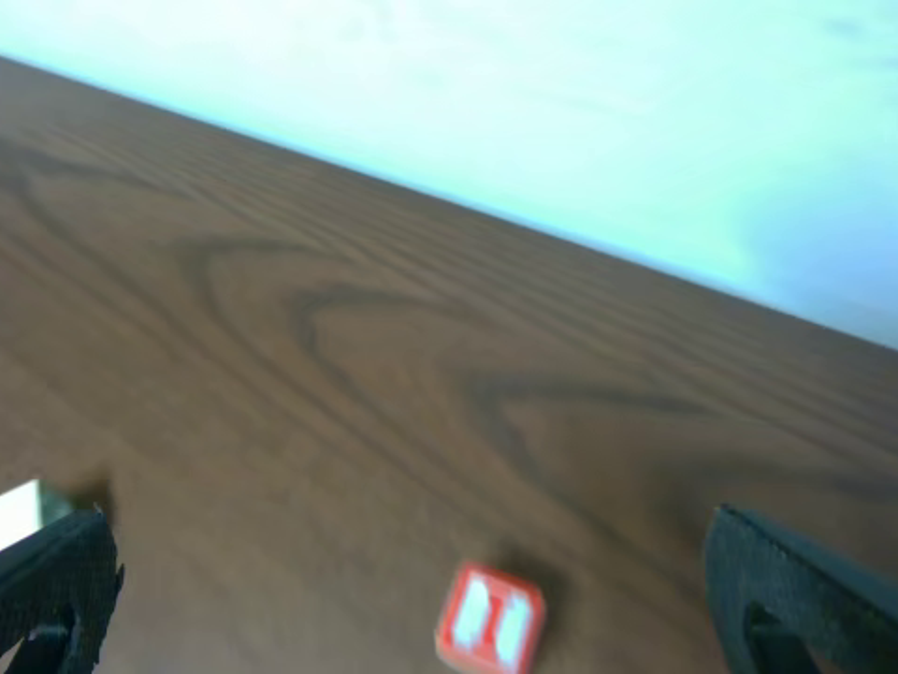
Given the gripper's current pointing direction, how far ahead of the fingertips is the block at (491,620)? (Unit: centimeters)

7.5

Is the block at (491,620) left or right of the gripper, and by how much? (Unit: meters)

right 0.031

